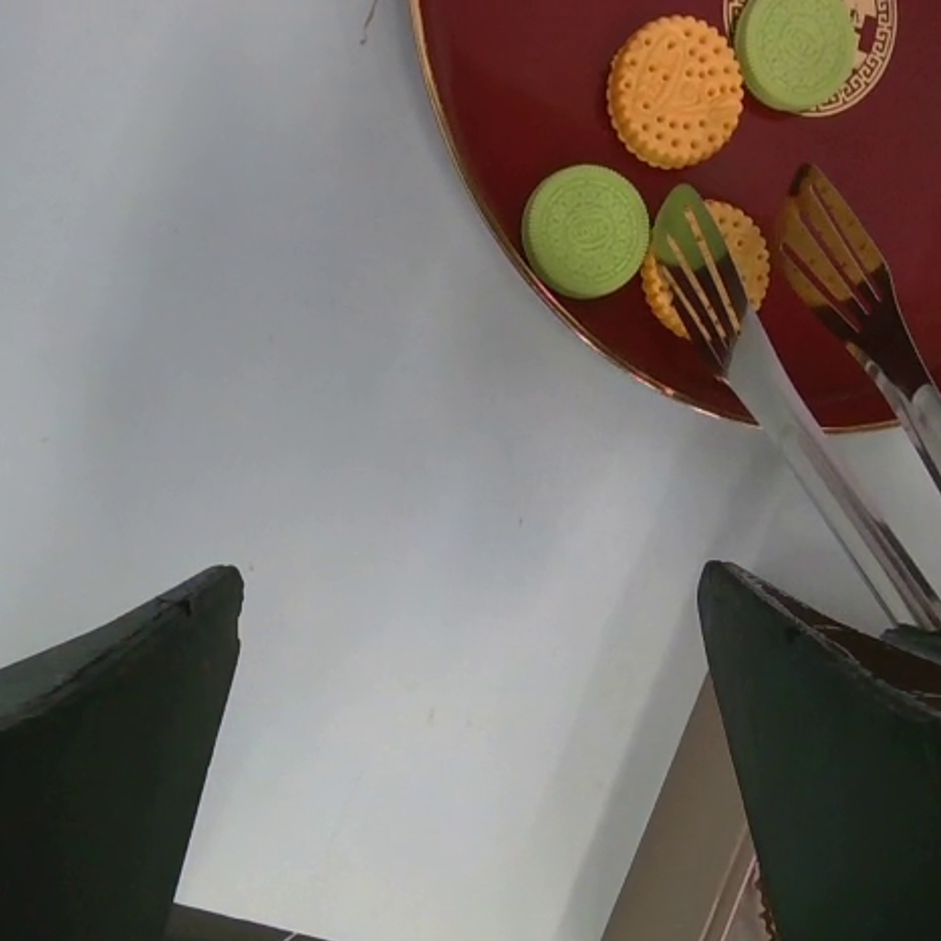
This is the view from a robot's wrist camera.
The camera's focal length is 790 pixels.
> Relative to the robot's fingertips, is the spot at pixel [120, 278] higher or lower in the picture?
In the picture, the spot at pixel [120, 278] appears higher than the robot's fingertips.
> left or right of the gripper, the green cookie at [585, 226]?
Right for the green cookie at [585, 226].
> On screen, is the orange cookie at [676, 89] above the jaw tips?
Yes.
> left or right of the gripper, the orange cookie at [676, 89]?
Right for the orange cookie at [676, 89].
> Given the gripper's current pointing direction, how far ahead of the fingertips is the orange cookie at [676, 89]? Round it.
19 centimeters ahead.
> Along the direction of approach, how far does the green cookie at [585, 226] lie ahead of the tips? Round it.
Around 16 centimeters forward.
